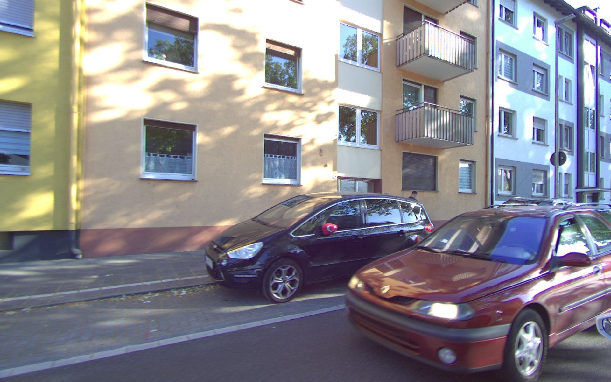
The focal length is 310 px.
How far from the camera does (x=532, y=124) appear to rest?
1781 cm

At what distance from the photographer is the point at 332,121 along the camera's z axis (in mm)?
10610

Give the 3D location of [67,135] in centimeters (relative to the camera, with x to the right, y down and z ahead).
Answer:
(-519, -119, 677)

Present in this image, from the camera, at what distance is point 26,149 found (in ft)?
21.5

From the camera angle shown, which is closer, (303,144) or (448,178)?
(303,144)

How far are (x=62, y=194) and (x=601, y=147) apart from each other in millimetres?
30742

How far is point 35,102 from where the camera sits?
21.6 ft

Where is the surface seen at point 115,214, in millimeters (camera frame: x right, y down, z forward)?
(-4564, 486, 7425)

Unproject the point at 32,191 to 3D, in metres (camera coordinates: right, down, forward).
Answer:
(-5.75, -0.04, 6.56)

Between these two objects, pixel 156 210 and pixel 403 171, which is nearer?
pixel 156 210

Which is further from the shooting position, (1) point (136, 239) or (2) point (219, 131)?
(2) point (219, 131)

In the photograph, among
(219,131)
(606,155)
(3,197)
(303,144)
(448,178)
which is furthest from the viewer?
(606,155)

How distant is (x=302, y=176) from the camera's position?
10012mm

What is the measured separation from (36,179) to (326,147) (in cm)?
750

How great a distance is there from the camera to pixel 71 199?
689cm

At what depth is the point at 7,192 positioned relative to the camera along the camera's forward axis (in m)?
6.38

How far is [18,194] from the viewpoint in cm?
646

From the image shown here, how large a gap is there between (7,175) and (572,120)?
27090 millimetres

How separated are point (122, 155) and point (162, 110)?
1440 mm

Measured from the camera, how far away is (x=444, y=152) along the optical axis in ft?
44.4

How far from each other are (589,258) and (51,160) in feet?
29.8

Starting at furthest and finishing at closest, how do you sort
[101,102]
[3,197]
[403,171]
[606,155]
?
[606,155], [403,171], [101,102], [3,197]

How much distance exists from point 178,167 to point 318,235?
5074mm
